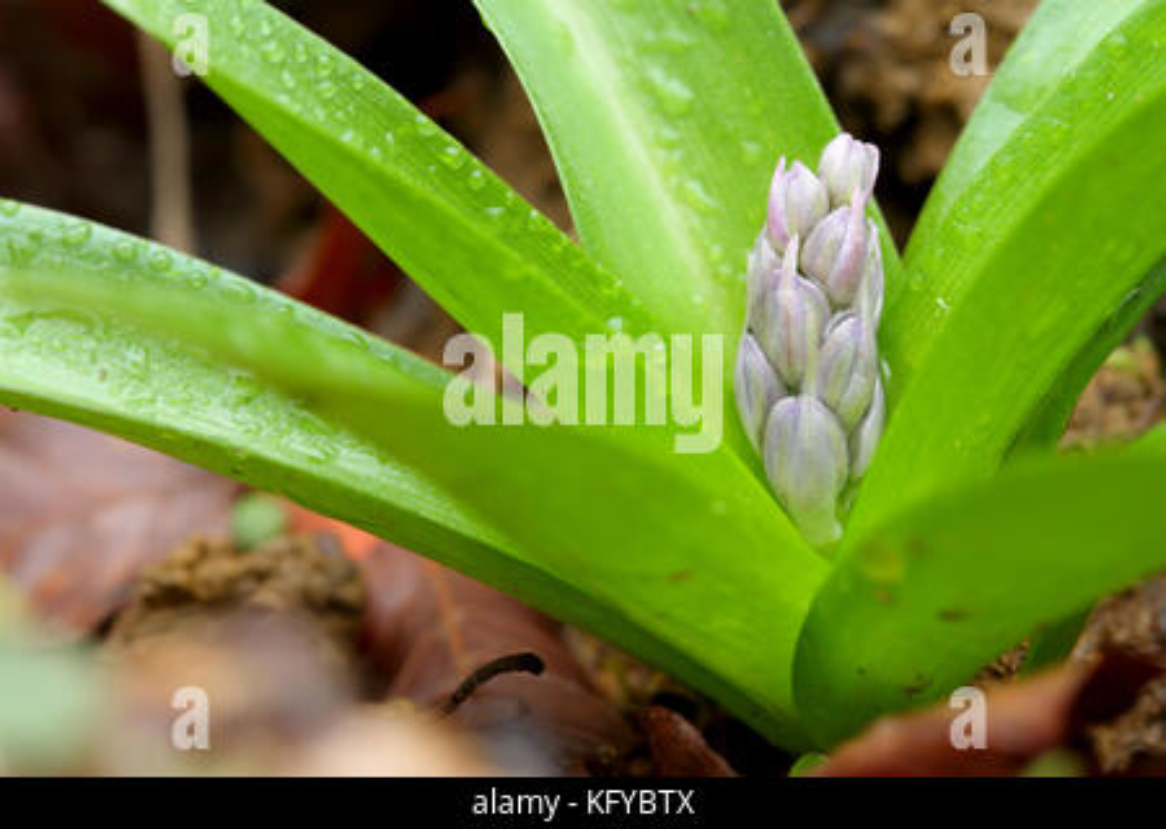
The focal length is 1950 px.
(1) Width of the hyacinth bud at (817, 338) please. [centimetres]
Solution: 1.6 centimetres
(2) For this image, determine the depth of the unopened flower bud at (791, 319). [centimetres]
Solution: 24.3 centimetres
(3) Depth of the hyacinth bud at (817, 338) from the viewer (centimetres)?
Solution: 24.4 centimetres
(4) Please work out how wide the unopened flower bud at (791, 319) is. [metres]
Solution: 0.009 metres
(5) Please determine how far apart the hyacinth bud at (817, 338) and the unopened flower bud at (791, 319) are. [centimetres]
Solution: 0.4 centimetres
